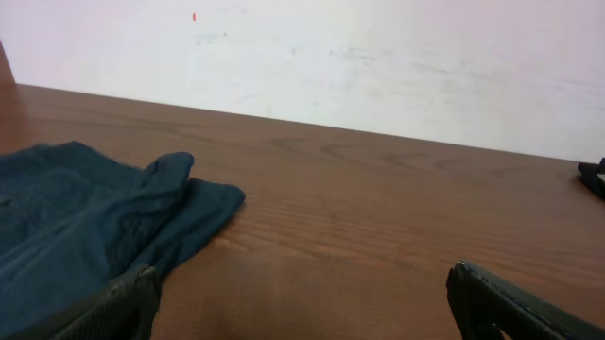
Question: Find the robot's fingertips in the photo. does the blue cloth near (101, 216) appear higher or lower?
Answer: In the photo, the blue cloth near (101, 216) appears higher than the robot's fingertips.

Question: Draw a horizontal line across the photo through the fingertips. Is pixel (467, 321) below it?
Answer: Yes.

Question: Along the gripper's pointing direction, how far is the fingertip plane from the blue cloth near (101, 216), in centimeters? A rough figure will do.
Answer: Roughly 13 cm ahead of the tips.

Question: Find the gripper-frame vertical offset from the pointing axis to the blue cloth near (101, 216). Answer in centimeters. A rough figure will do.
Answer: Shift 7 cm down.

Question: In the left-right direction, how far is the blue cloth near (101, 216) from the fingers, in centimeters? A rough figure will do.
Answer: It's 16 cm to the left.

